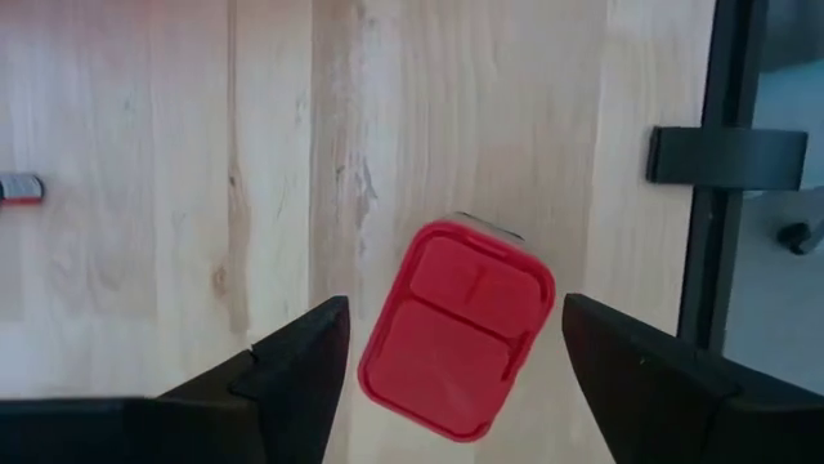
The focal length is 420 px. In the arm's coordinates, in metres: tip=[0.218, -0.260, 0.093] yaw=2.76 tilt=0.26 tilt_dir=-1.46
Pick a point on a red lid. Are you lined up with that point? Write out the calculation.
Red lid: pixel (457, 328)
Going straight down, the gripper lands at: (456, 293)
Error right in the picture ≈ 0.001 m
Error up in the picture ≈ -0.010 m
Picture right, in the arm's axes = (cos(yaw), sin(yaw)) = (cos(2.76), sin(2.76)) = (-0.928, 0.372)
Picture up, in the arm's axes = (-sin(yaw), cos(yaw)) = (-0.372, -0.928)
Move = error right × picture right + error up × picture up = 0.001 × (-0.928, 0.372) + (-0.010) × (-0.372, -0.928) = (0.003, 0.010) m
New position = tip + move = (0.218, -0.260) + (0.003, 0.010) = (0.221, -0.250) m
Distance to move = √(0.003² + 0.010²) = 0.010 m
Lined up (within 0.02 m)? 0.010 < 0.02, so yes
